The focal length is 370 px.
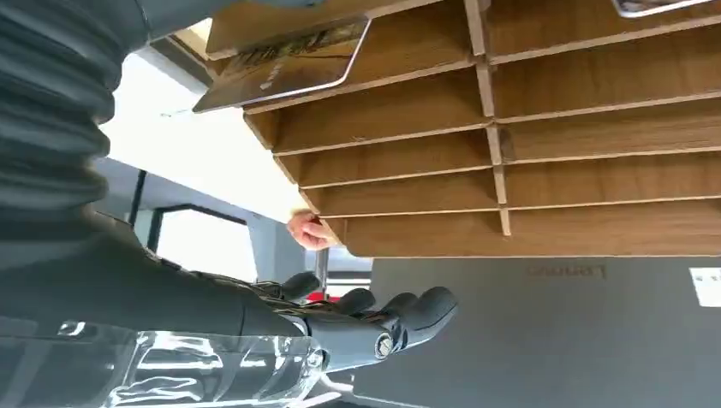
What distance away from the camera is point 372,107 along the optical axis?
0.157 metres

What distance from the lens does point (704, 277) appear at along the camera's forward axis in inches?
9.70

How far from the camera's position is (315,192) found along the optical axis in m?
0.201

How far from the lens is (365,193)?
197 mm

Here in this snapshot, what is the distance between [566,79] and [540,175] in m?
0.048

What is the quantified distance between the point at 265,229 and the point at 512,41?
4.934ft

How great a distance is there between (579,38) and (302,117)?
0.367ft

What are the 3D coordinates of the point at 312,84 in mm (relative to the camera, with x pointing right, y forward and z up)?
(-13, 96, 31)

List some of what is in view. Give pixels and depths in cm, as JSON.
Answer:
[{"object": "holder", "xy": [545, 152], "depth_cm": 14.1}, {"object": "card", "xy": [283, 63], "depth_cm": 11.3}]

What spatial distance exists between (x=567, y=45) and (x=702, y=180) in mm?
84

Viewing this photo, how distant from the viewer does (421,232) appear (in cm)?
20.6

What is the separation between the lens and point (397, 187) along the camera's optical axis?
0.190 meters

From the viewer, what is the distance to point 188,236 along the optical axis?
3.023 meters

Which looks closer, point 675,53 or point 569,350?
point 675,53

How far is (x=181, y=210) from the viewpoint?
9.992 feet

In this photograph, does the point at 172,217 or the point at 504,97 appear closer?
the point at 504,97

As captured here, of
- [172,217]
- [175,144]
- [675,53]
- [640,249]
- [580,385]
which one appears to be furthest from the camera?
[172,217]

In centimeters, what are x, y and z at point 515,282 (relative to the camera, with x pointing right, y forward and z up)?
(12.7, 30.2, -6.5)
